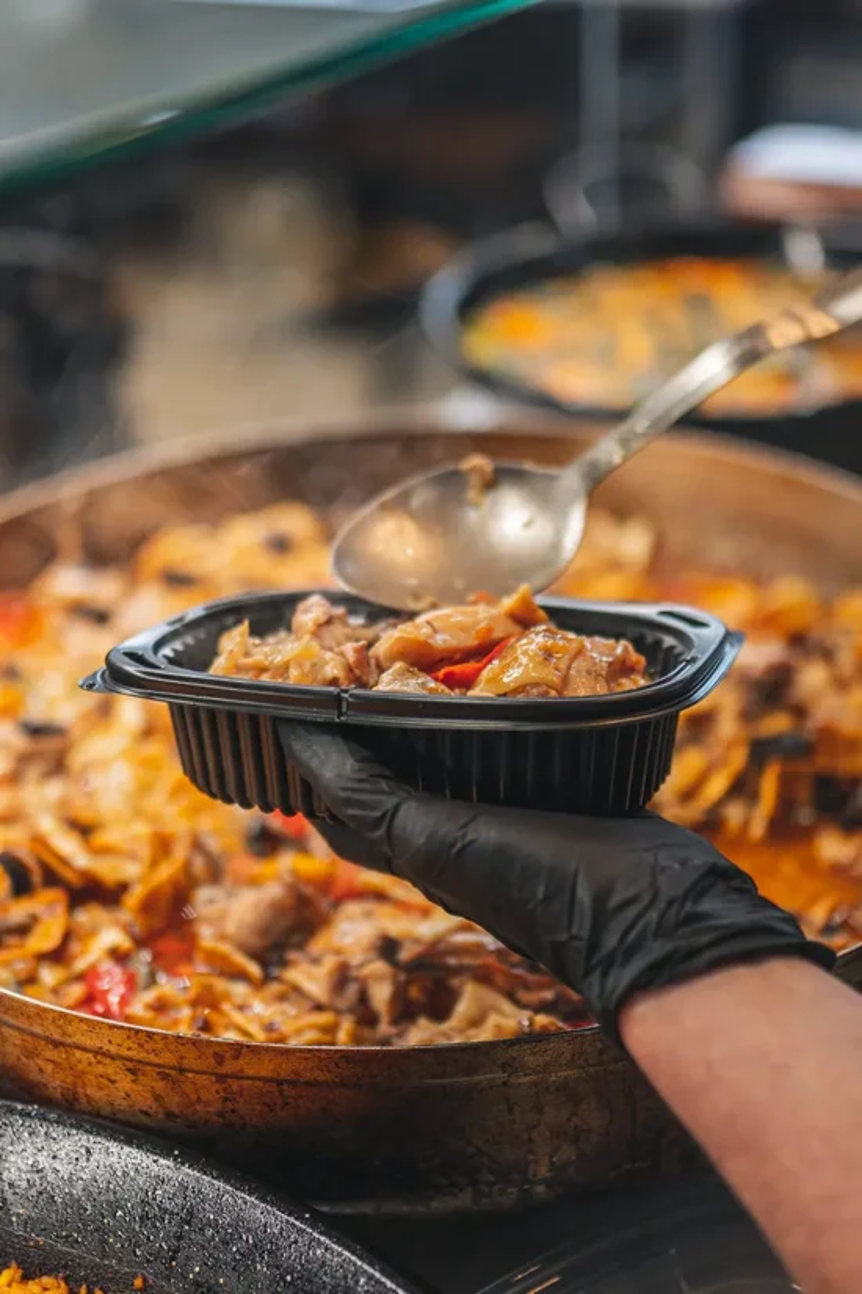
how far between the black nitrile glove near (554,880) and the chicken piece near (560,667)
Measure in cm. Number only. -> 6.3
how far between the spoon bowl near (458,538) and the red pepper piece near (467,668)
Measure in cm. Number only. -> 12.1
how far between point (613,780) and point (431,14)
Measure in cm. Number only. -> 29.0
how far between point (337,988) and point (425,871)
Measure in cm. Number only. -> 11.1
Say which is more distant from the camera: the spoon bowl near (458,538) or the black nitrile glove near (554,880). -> spoon bowl
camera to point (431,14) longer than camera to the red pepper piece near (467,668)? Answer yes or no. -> Yes
